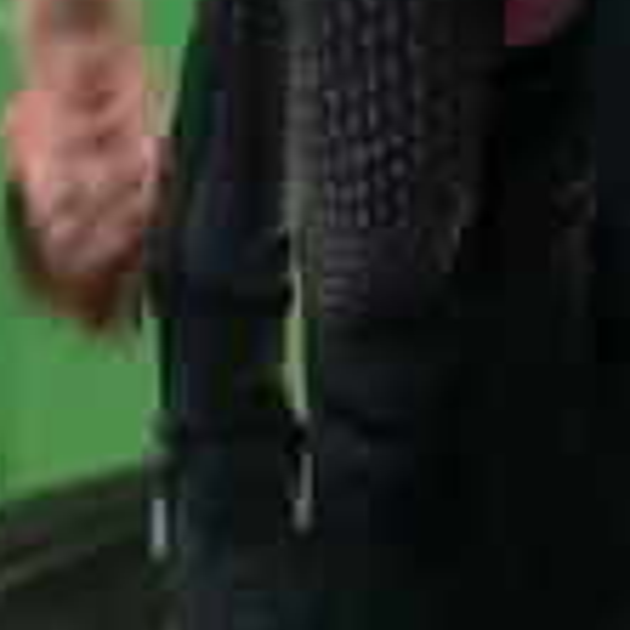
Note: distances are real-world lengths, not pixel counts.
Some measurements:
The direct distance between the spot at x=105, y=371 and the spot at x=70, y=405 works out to 0.07 m.
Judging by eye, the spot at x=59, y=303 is 0.82 m from the camera.
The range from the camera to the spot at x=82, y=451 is 1.49 m.
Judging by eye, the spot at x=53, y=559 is 2.84 m from the camera.
